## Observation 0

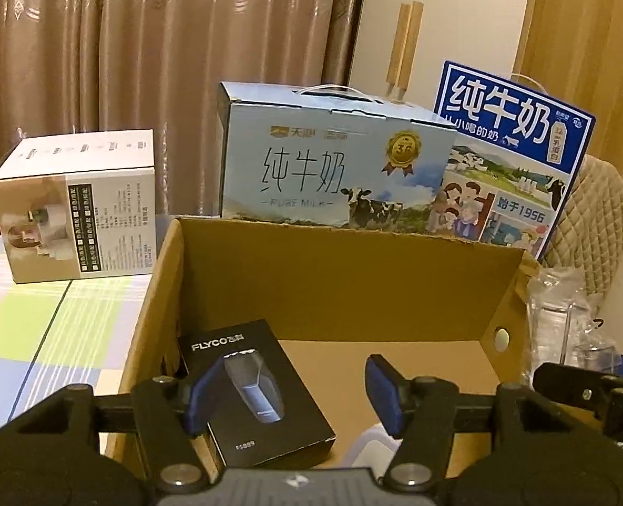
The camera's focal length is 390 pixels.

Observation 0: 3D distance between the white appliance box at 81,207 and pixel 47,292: 11 cm
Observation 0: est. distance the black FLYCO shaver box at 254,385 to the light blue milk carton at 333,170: 25 cm
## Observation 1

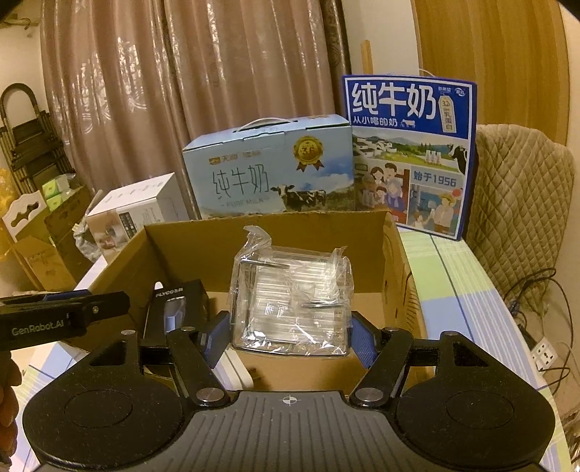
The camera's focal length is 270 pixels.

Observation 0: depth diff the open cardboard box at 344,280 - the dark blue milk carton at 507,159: -14 cm
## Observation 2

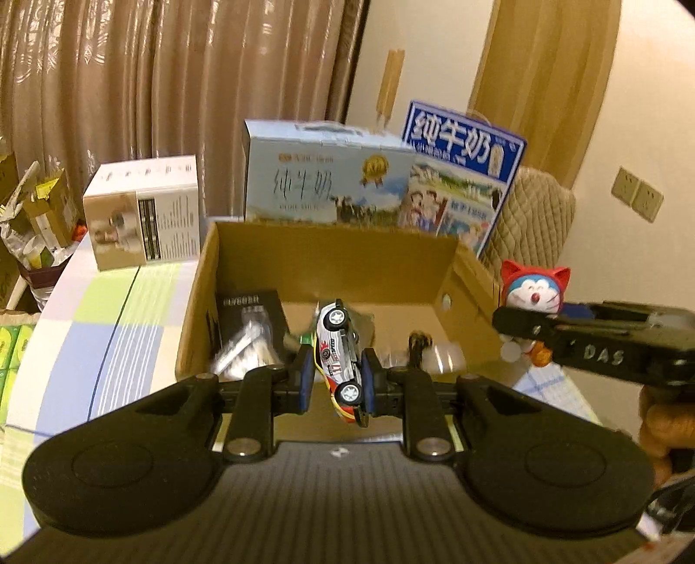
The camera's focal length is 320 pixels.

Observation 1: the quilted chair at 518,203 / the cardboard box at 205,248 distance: 66 cm
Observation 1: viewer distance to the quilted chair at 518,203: 45 cm
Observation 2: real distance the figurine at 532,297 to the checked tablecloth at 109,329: 46 cm
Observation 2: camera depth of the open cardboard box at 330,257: 41 cm
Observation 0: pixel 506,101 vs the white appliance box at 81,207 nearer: The white appliance box at 81,207
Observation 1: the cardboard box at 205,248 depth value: 35 cm
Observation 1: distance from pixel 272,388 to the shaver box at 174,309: 16 cm
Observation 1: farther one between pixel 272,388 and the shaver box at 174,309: The shaver box at 174,309
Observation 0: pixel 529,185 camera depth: 48 cm
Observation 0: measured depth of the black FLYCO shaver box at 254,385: 27 cm
